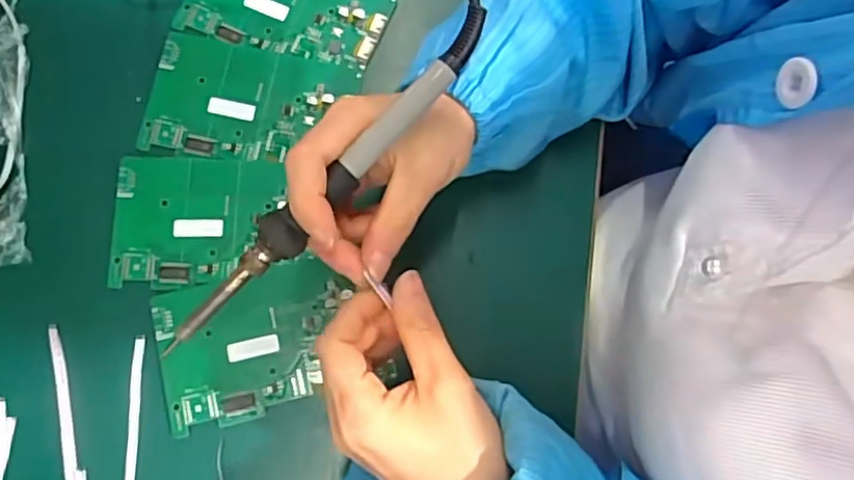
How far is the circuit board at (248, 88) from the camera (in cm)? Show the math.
Edges: (163, 44), (358, 85)
Real span ≈ 12.9 cm
Span in pixels = √((358 - 163)² + (85 - 44)²) = 199 px
Focal length ≈ 650 px
Depth = focal length × real span / span in pixels = 650 × 12.9 / 199 = 42.1 cm
